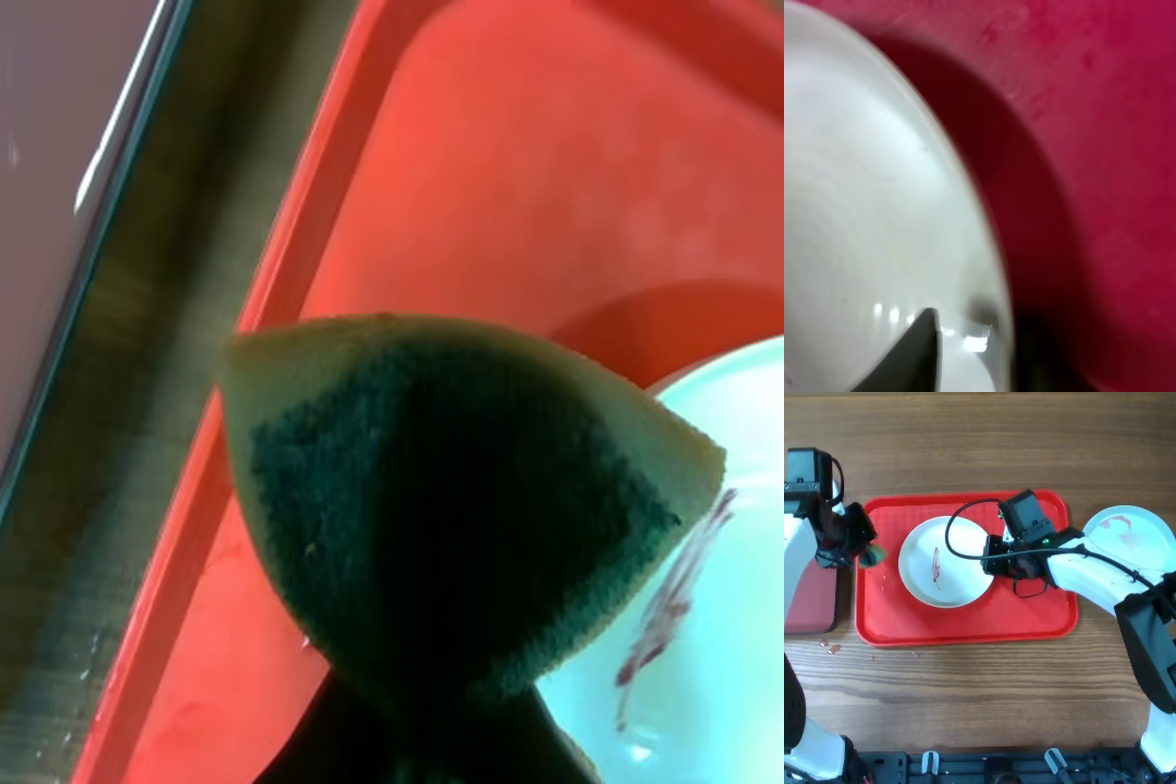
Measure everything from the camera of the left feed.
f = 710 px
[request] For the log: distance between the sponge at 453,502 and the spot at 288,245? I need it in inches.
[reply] approximately 4 inches
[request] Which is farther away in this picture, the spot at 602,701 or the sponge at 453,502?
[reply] the spot at 602,701
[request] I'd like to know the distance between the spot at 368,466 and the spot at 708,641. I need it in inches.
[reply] approximately 8 inches
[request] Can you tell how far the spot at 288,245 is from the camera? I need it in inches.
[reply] approximately 6 inches
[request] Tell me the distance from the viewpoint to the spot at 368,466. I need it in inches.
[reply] approximately 3 inches
